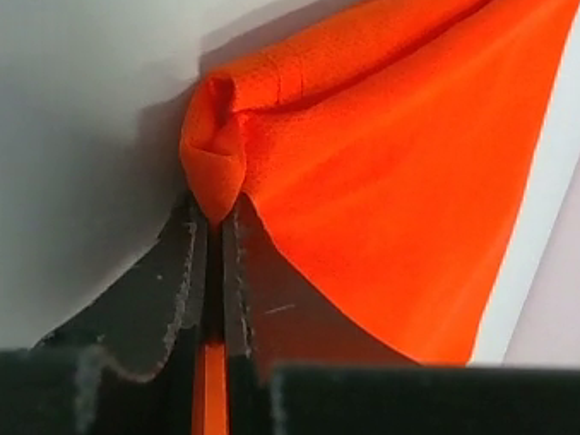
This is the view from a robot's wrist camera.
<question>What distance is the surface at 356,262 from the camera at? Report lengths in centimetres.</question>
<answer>Maybe 23.4 centimetres.</answer>
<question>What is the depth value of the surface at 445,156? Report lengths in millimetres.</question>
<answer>253 millimetres or so.</answer>
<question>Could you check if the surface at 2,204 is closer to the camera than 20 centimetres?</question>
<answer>Yes</answer>
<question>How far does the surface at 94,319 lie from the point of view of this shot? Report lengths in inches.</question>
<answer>About 3.3 inches.</answer>
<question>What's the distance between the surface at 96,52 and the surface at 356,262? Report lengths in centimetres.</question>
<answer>About 12.8 centimetres apart.</answer>
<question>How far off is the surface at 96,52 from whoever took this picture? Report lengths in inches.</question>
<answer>The depth is 5.2 inches.</answer>
